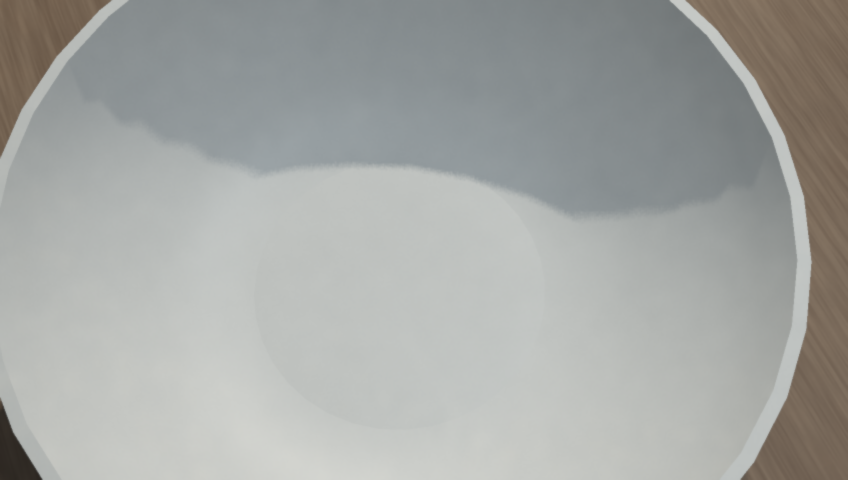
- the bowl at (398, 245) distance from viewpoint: 0.285 m.
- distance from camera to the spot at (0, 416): 0.271 m.
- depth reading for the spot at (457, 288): 0.280 m.
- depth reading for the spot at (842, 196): 0.295 m.
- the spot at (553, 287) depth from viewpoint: 0.280 m.
